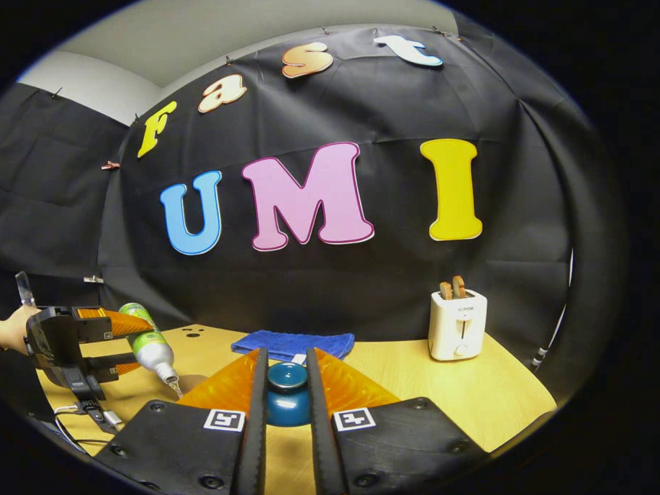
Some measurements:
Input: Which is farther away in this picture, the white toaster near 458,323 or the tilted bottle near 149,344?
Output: the white toaster
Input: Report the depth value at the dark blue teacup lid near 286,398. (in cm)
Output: 8.9 cm
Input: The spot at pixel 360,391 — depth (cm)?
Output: 8.6 cm
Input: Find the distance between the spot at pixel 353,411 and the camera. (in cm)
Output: 6.4 cm
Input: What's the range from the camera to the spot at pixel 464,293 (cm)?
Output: 48.0 cm
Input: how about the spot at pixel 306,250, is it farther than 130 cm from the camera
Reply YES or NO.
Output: NO
